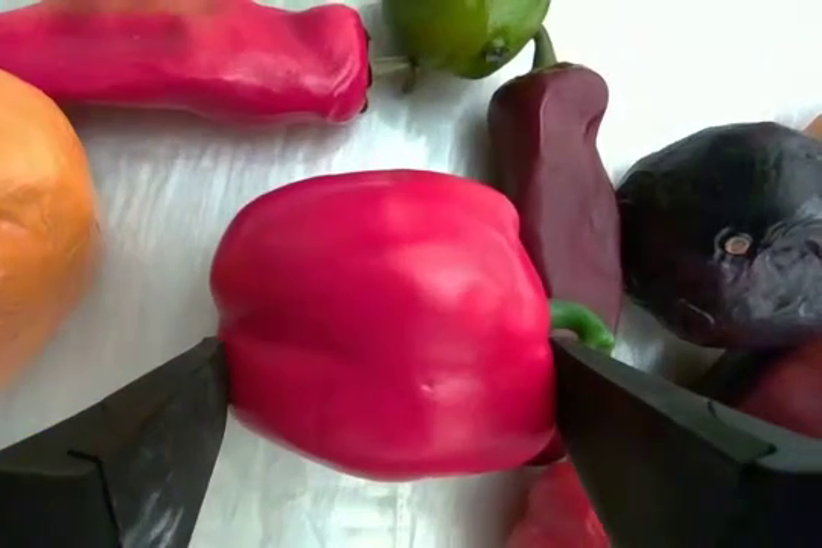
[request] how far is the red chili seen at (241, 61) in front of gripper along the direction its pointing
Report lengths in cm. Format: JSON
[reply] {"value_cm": 4.2}
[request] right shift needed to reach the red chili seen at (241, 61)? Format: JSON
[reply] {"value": false}
